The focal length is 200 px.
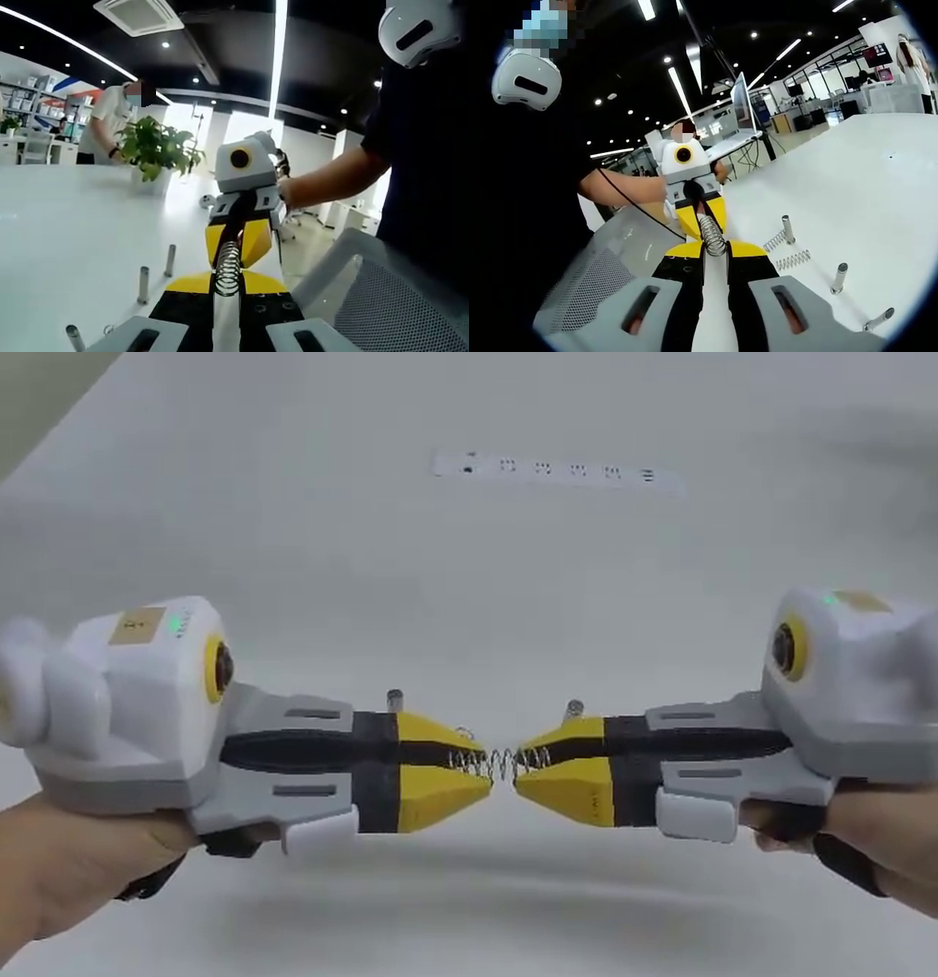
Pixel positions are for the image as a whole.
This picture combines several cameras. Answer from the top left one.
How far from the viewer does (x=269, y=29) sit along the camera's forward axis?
2264 mm

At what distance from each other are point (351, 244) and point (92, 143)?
5.202 ft

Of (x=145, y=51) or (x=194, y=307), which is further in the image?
(x=145, y=51)

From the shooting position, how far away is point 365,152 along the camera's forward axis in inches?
13.25

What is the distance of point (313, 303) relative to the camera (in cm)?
25.5

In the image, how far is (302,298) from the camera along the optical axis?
0.275 meters

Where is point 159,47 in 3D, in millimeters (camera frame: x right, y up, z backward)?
(-1501, 2630, -3120)

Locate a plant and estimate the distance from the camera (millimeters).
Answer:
(156, 147), 754 millimeters

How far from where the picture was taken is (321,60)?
2.622 meters

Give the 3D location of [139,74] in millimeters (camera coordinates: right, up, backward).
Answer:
(-2609, 2838, -4451)

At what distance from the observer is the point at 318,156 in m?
4.912

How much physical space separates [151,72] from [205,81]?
4.820 ft

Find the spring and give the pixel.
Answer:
[229, 268]

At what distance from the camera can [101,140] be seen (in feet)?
3.698

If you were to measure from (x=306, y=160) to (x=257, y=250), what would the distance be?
517.6cm

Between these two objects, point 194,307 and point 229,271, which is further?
point 229,271

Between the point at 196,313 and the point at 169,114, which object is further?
the point at 169,114

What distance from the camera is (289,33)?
223.2 cm

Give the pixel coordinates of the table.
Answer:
(32, 249)

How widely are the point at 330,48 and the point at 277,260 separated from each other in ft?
10.257
